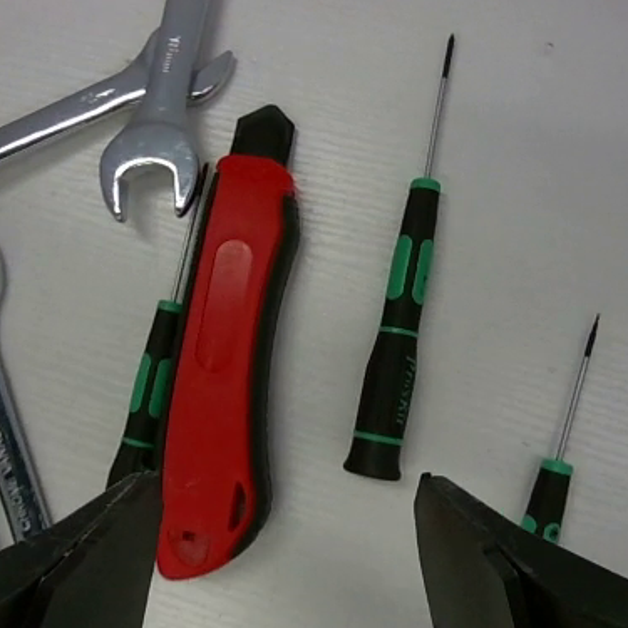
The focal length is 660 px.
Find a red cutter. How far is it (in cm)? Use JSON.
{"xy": [223, 382], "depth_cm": 21.3}
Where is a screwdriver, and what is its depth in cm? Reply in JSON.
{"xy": [399, 352], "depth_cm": 21.0}
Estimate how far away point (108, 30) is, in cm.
23.2
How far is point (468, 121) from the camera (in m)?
0.215
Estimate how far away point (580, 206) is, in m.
0.211
